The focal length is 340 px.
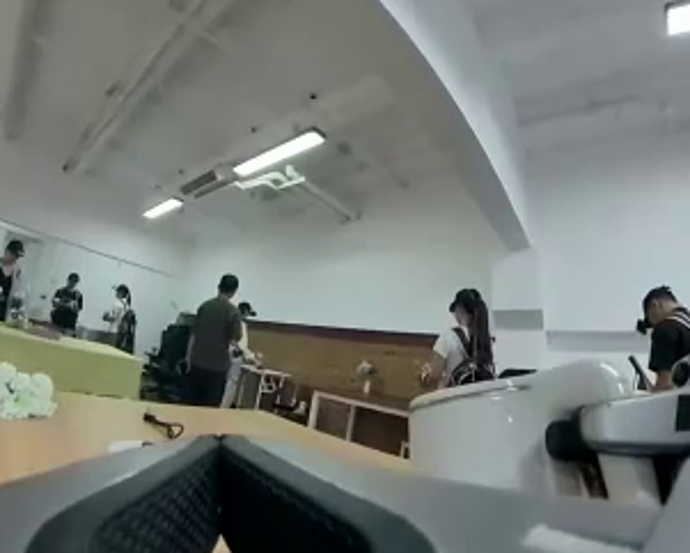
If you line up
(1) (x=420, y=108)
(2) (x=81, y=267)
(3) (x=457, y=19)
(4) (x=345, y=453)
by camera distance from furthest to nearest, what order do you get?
(2) (x=81, y=267) > (3) (x=457, y=19) > (1) (x=420, y=108) > (4) (x=345, y=453)

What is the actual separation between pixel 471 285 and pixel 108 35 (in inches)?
177.67

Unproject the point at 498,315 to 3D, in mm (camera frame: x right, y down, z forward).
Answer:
(1436, 355, 3306)

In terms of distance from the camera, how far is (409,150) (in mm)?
3900

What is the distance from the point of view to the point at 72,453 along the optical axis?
17.70 inches

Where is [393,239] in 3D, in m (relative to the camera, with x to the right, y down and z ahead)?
(0.593, -0.444, 4.362)

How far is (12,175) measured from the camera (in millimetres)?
3961

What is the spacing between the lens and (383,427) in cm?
385.0

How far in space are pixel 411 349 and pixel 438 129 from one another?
267.3cm

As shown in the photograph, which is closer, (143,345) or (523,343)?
(523,343)

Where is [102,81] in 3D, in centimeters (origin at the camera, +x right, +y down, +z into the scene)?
(-271.6, -239.9, 306.2)

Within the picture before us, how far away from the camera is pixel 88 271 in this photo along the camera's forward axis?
16.138 feet

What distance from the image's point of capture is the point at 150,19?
2366mm

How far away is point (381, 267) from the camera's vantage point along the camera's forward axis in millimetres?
4356

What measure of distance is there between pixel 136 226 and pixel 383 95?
4.945 m

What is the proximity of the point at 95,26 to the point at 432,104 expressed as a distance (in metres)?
3.291

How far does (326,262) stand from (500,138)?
286.2 cm

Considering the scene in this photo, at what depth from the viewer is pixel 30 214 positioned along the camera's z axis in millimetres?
4242

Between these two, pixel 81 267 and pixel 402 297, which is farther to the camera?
pixel 81 267

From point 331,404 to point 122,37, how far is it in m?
4.810

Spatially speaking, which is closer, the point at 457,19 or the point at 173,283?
the point at 457,19

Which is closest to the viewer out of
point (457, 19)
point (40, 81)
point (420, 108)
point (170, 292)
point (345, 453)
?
point (345, 453)

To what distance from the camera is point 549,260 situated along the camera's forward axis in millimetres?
3234
